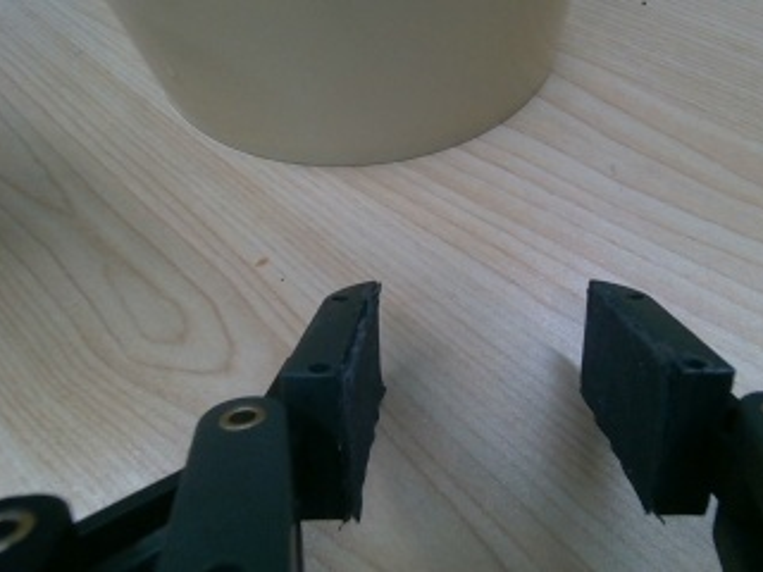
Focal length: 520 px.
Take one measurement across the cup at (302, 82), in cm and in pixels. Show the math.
Actual size ≈ 10.6 cm
Opposite edges: (160, 82), (542, 82)
Apparent size = 542 - 160 = 382 px
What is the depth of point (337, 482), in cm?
6.7
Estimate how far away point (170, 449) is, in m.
0.103
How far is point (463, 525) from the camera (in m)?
0.095
